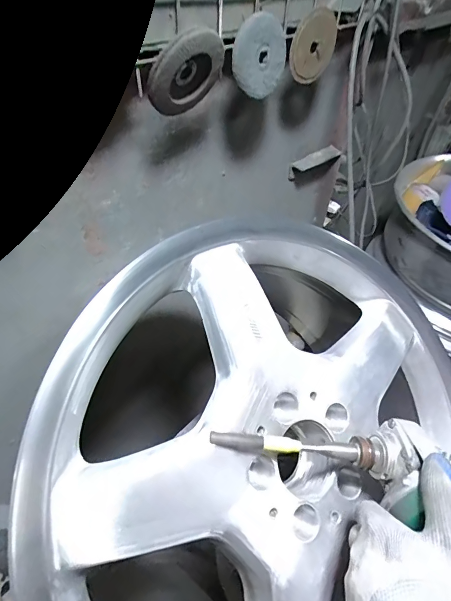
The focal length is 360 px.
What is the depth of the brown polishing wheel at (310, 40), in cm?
50.8
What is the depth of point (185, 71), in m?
0.386
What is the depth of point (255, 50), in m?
0.442
